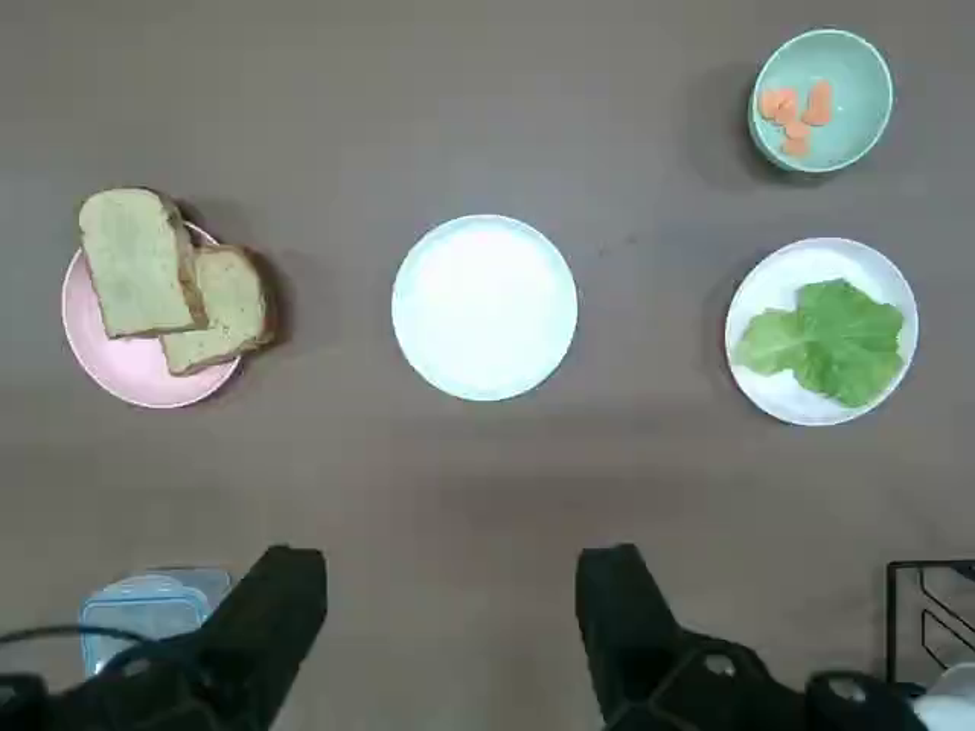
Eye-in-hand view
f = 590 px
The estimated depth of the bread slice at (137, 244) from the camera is 57 centimeters.
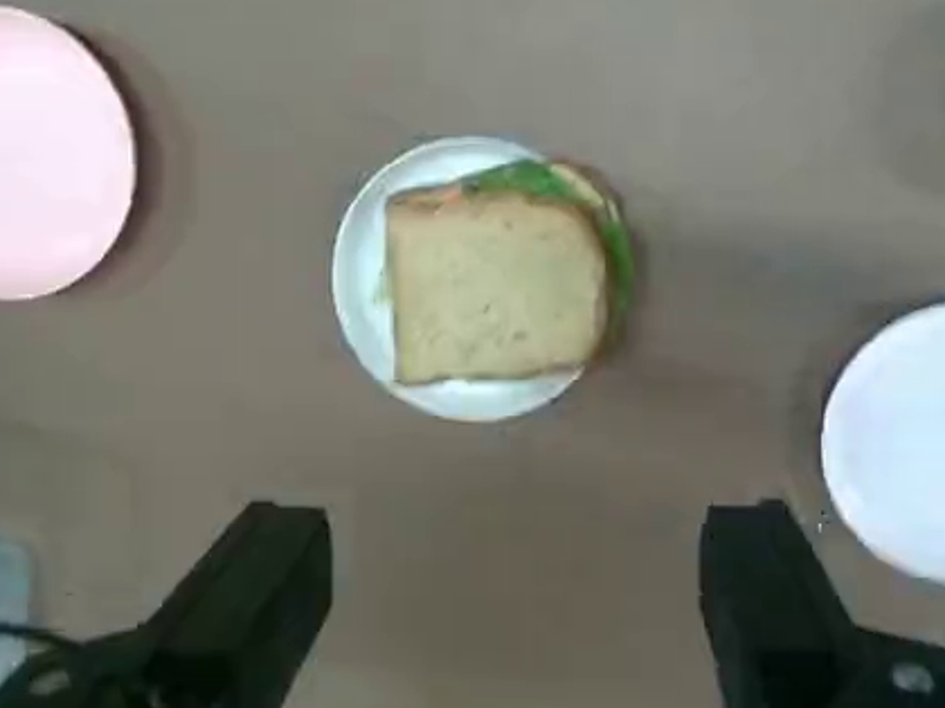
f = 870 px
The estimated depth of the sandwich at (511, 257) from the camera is 50 centimeters.
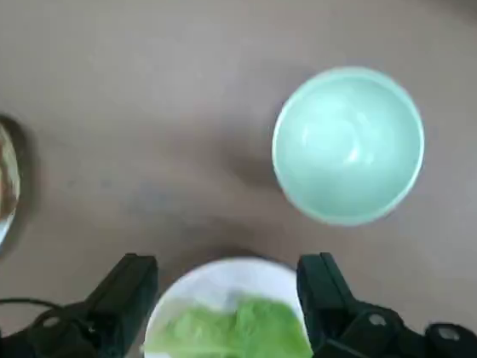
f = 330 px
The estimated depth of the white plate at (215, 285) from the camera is 32 centimeters.
